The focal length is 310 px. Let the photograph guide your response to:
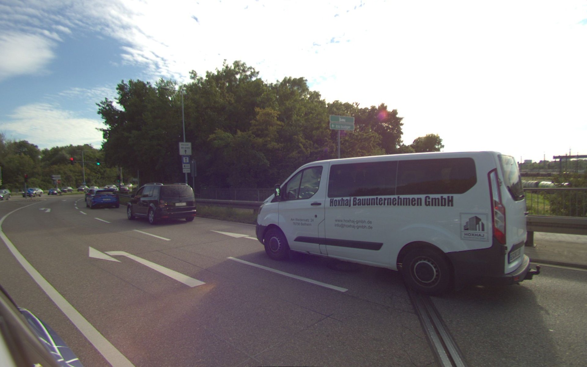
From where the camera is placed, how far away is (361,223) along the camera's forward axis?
4683mm

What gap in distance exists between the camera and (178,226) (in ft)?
38.2

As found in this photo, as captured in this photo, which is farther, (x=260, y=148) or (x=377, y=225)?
(x=260, y=148)

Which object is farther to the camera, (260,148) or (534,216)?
(260,148)

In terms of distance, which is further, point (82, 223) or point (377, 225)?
point (82, 223)

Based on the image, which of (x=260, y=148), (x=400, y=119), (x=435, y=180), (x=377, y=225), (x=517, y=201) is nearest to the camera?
(x=517, y=201)

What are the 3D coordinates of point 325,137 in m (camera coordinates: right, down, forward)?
(2.56, -3.11, 21.61)

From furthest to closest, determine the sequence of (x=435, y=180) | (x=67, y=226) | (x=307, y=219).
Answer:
1. (x=67, y=226)
2. (x=307, y=219)
3. (x=435, y=180)

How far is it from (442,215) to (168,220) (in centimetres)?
999

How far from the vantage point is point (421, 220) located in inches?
161

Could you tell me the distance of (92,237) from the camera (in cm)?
935

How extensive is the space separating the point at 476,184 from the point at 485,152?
1.31 feet

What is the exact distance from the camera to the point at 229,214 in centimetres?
1359

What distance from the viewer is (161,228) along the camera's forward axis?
1121 centimetres

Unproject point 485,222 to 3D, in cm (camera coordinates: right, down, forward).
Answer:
(234, 46, 363)

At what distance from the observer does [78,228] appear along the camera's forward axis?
11370mm

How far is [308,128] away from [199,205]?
1278cm

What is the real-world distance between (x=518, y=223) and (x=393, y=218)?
4.70 feet

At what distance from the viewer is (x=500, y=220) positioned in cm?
348

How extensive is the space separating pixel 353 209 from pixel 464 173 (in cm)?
160

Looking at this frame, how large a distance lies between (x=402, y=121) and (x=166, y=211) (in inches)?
1913

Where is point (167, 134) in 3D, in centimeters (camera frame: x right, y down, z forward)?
(-1114, -430, 2814)

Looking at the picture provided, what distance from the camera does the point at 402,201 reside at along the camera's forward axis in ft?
14.0
